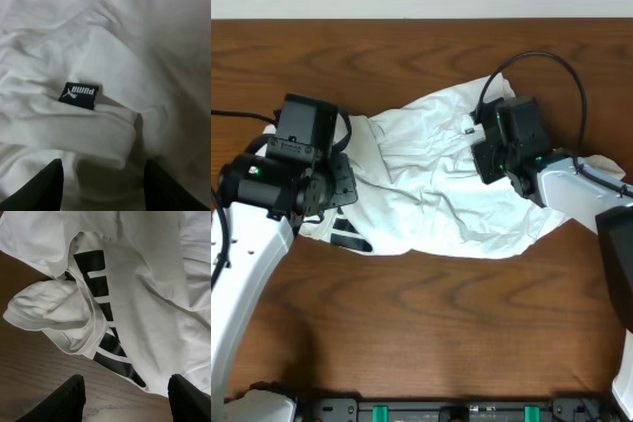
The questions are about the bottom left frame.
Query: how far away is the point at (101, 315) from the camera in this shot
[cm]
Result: 24.8 centimetres.
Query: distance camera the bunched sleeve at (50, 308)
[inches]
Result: 9.9 inches.
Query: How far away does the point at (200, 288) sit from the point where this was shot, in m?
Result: 0.253 metres.
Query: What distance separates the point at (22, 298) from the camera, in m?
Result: 0.253 metres.
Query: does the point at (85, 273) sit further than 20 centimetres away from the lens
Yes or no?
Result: Yes.
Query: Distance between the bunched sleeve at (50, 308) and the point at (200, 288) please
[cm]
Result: 20.4 centimetres.
